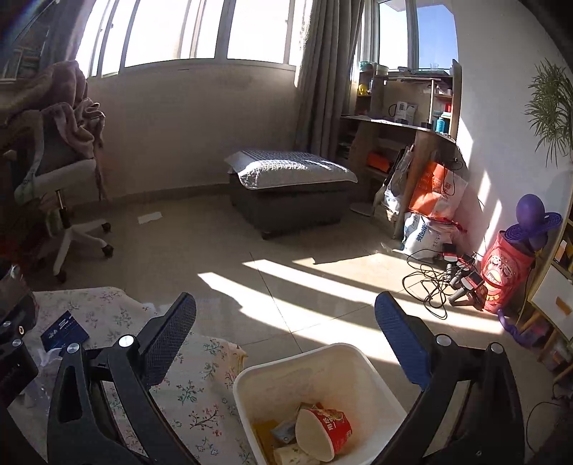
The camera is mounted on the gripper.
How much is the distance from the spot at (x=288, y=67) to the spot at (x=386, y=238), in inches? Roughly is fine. Close to 57 in.
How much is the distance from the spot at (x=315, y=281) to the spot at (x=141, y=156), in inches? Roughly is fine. Close to 58 in.
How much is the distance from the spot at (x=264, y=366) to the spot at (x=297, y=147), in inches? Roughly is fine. Close to 60 in.
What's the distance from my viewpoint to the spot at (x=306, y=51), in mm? That's 1150 mm.
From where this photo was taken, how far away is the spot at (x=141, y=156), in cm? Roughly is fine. About 130 cm from the camera.
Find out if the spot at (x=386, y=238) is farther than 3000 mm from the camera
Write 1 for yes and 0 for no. 0
